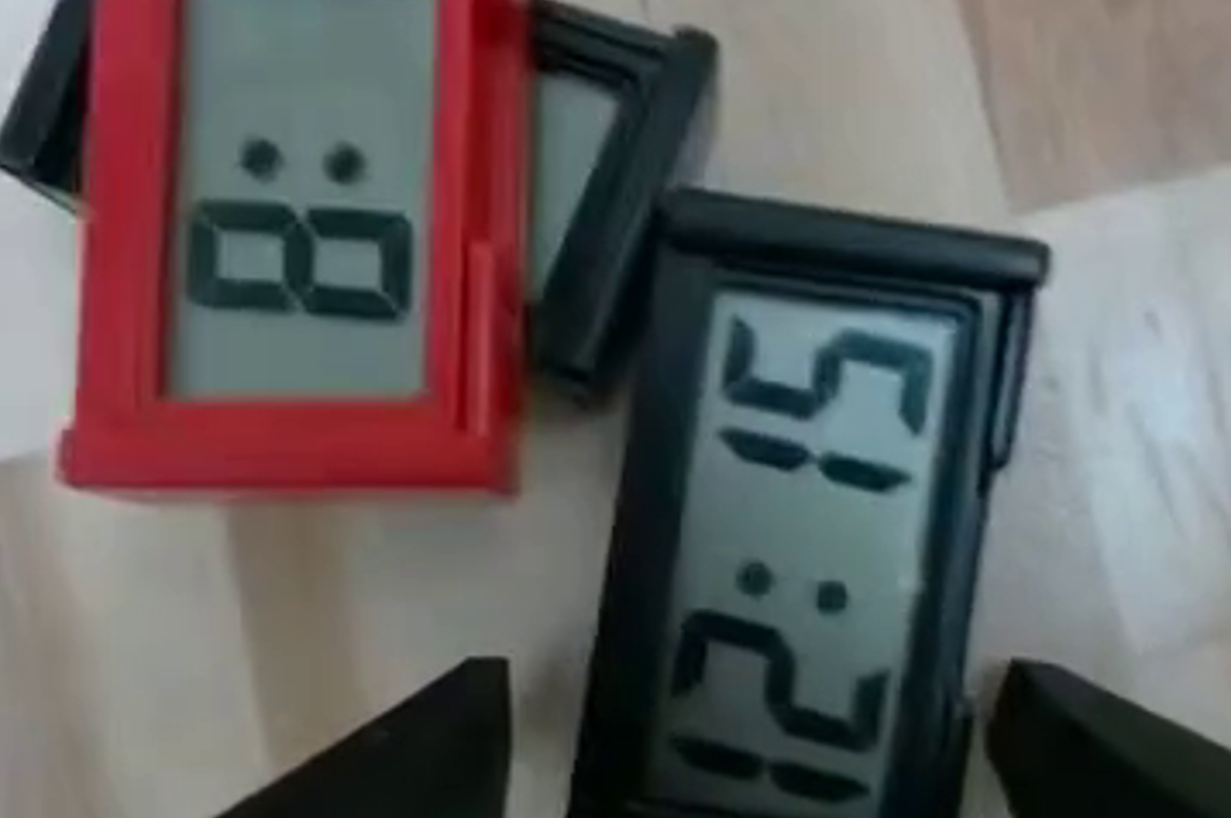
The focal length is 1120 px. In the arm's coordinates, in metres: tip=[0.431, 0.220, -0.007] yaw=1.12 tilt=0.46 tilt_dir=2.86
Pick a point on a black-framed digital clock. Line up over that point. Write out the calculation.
Black-framed digital clock: at (826, 407)
Going straight down, the gripper lands at: (759, 704)
Offset right in the image ≈ 0.006 m
Offset up in the image ≈ 0.027 m
Image right, in the arm's axes = (cos(yaw), sin(yaw)) = (cos(1.12), sin(1.12)) = (0.436, 0.900)
Image up, in the arm's axes = (-sin(yaw), cos(yaw)) = (-0.900, 0.436)
Move = offset right × image right + offset up × image up = 0.006 × (0.436, 0.900) + 0.027 × (-0.900, 0.436) = (-0.022, 0.017) m
New position = tip + move = (0.431, 0.220) + (-0.022, 0.017) = (0.409, 0.237) m
Distance to move = √((-0.022)² + 0.017²) = 0.028 m
Already lined up (within 0.02 m)? 0.028 ≥ 0.02, so no
